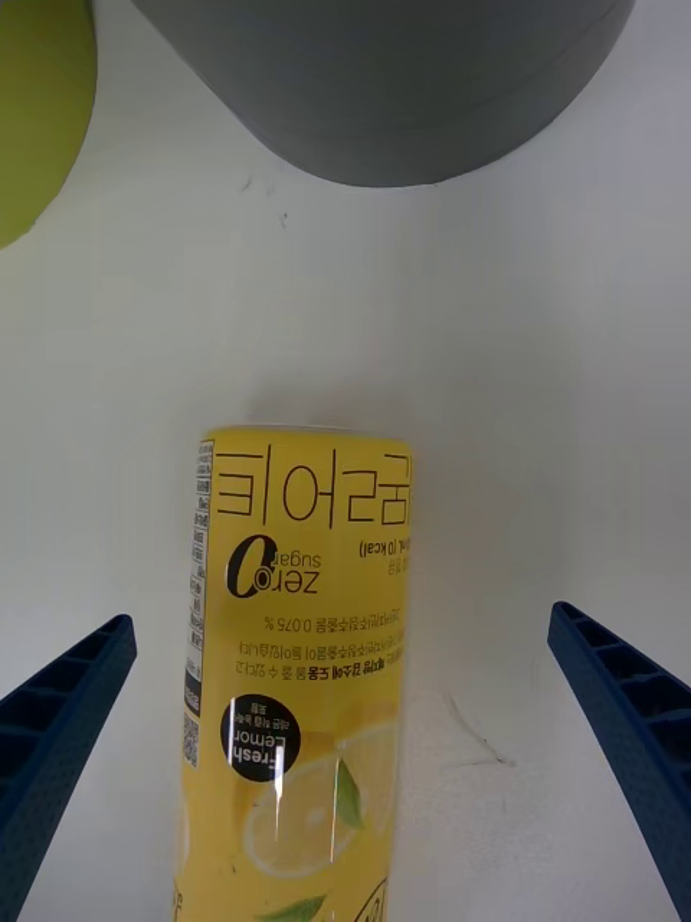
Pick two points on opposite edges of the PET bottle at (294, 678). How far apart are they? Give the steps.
True size ≈ 6.0 cm
Edges: (186, 672), (402, 684)
Apparent size = √((402 − 186)² + (684 − 672)²) = 216 px
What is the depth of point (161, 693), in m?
0.218
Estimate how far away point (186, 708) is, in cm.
15.5
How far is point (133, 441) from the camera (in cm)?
22.6
